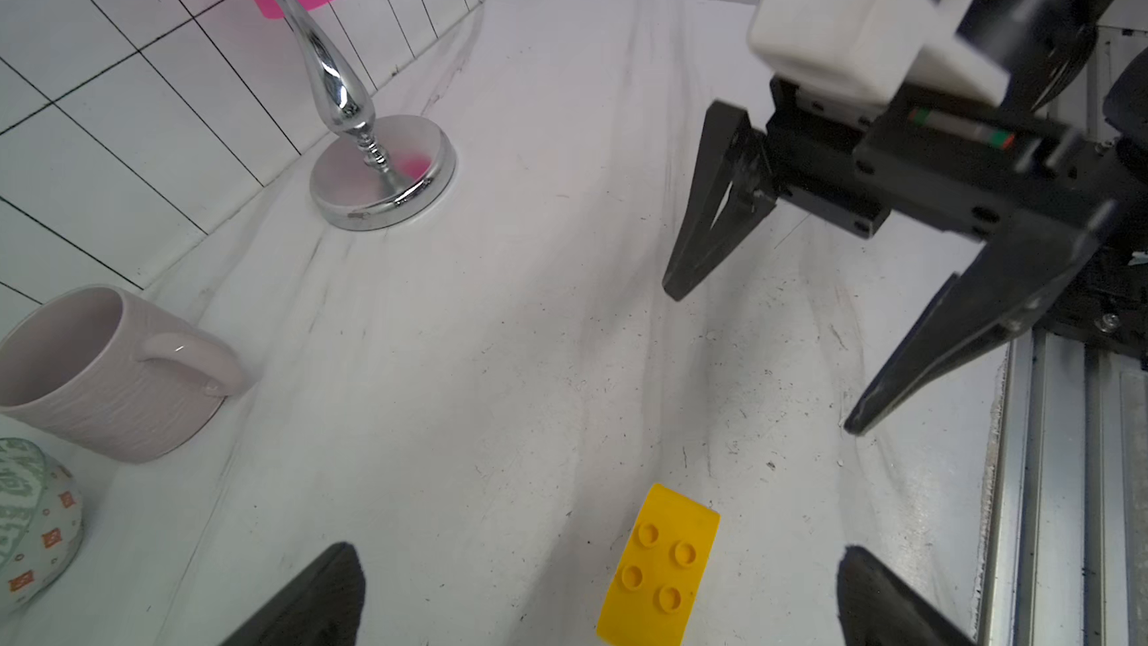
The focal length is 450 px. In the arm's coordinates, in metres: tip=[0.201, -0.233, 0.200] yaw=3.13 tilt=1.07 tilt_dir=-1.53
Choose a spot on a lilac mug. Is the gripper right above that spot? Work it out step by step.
Lilac mug: at (105, 372)
Where the gripper would land: (627, 602)
Offset right in the picture ≈ -0.323 m
Offset up in the picture ≈ 0.121 m
Picture right, in the arm's axes = (cos(yaw), sin(yaw)) = (cos(3.13), sin(3.13)) = (-1.000, 0.012)
Picture up, in the arm's axes = (-sin(yaw), cos(yaw)) = (-0.012, -1.000)
Move = offset right · picture right + offset up · picture up = -0.323 · (-1.000, 0.012) + 0.121 · (-0.012, -1.000) = (0.322, -0.125) m
New position = tip + move = (0.201, -0.233) + (0.322, -0.125) = (0.523, -0.358) m
Distance to move = √(0.322² + (-0.125)²) = 0.345 m
Lined up (within 0.02 m)? 0.345 ≥ 0.02, so no
